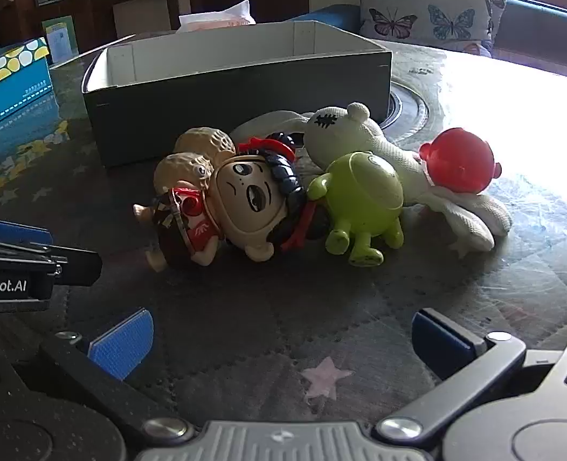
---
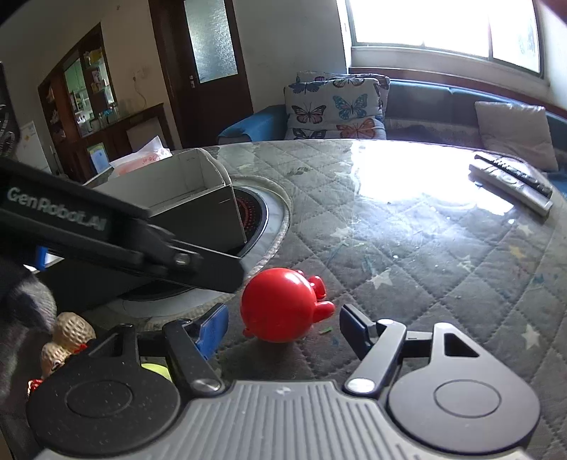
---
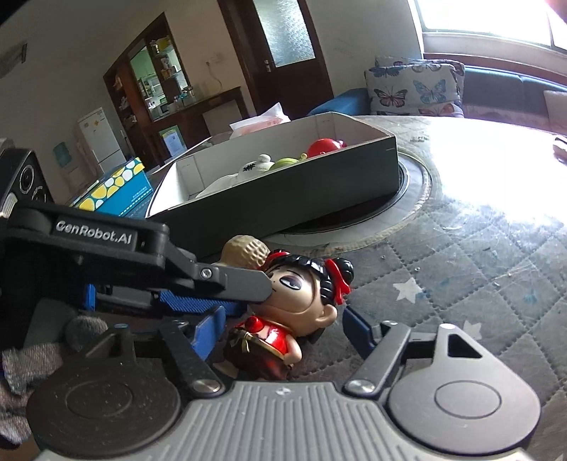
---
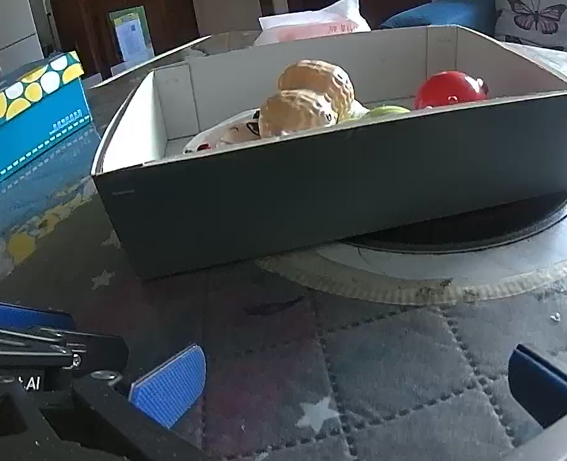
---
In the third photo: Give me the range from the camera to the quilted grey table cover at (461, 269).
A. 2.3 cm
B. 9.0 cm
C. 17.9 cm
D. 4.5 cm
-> C.
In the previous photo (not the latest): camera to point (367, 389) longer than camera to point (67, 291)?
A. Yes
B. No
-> B.
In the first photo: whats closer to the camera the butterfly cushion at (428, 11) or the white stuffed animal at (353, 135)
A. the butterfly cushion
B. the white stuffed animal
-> B.
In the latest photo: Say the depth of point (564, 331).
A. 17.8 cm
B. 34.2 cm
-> A.
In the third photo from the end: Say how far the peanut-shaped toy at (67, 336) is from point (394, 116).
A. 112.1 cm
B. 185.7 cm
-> B.
